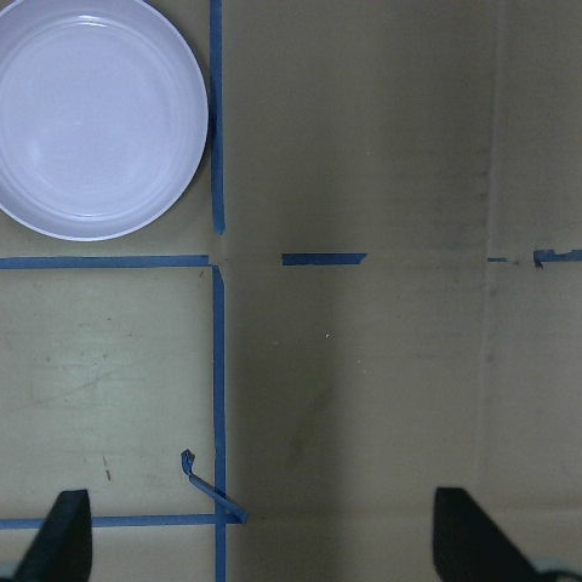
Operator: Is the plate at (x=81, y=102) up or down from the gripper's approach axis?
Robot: Move the gripper up.
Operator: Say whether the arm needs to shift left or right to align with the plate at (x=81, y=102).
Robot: Left, that's it.
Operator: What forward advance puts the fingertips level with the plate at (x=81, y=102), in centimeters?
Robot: Estimated 32.5 cm.
